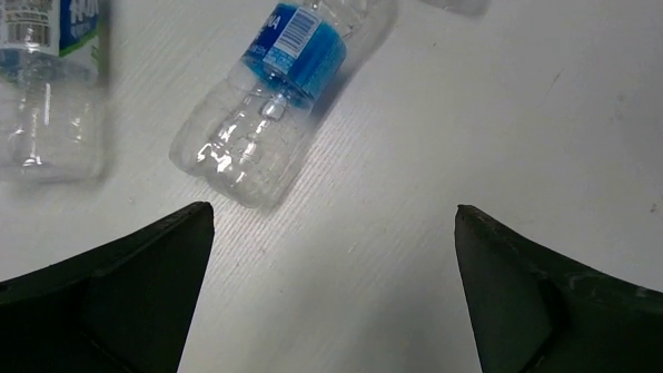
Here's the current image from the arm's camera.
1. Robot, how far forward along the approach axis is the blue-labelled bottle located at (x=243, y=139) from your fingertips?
0.126 m
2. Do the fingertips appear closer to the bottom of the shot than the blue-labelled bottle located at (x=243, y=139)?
Yes
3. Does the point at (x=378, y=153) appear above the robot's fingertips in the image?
Yes
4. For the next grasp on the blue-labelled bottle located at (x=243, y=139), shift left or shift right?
Left
